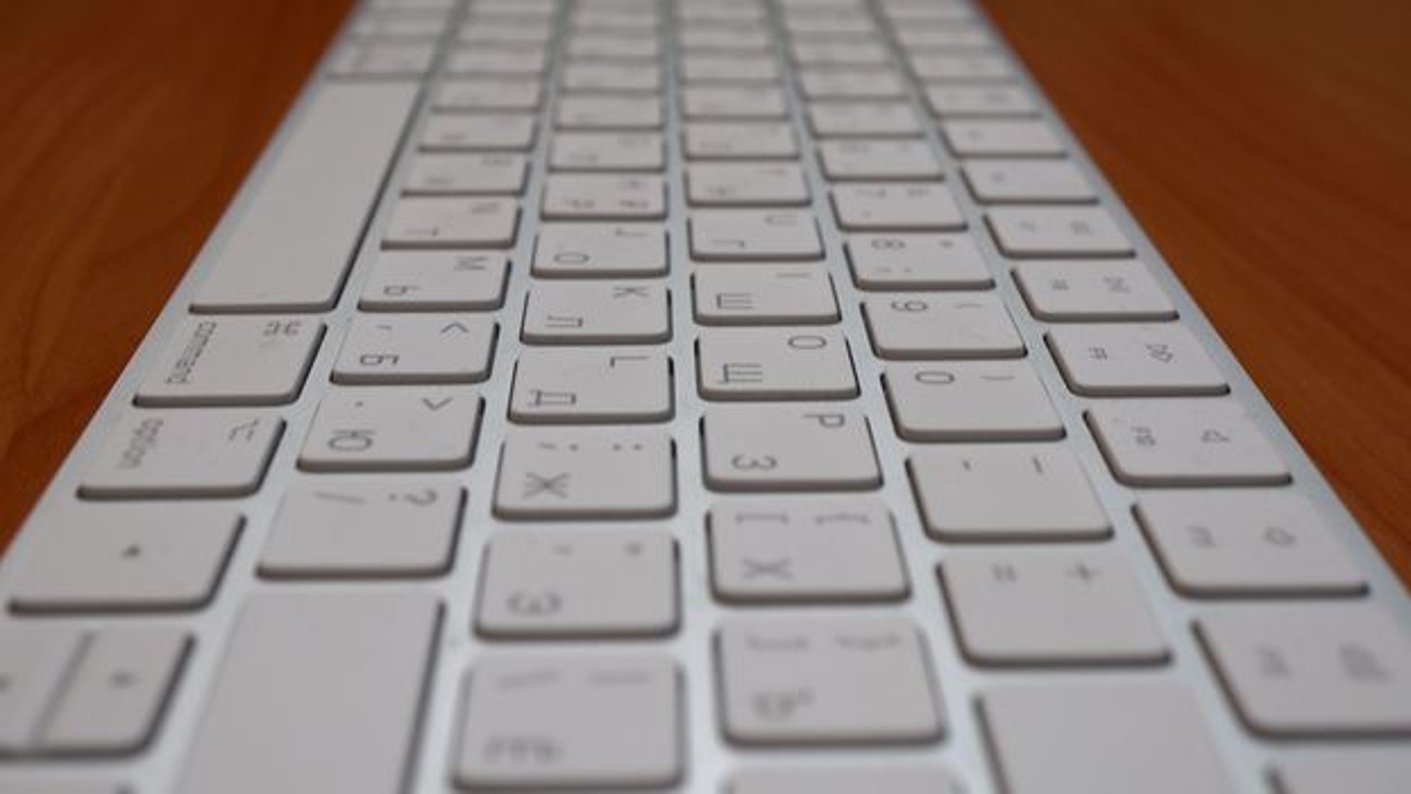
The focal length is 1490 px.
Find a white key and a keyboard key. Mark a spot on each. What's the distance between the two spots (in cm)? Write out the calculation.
White key: pixel (1246, 545), depth: about 12.2 cm
Keyboard key: pixel (125, 559), depth: about 11.8 cm
Gap across the image: about 9.0 cm
Depth gap = 12.2 - 11.8 = 0.4 cm
Straight-line distance = sqrt(gap across the image^2 + depth gap^2) = sqrt(9.0^2 + 0.4^2) = 9.0 cm
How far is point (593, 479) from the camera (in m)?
0.127
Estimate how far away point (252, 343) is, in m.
0.145
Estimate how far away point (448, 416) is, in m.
0.135
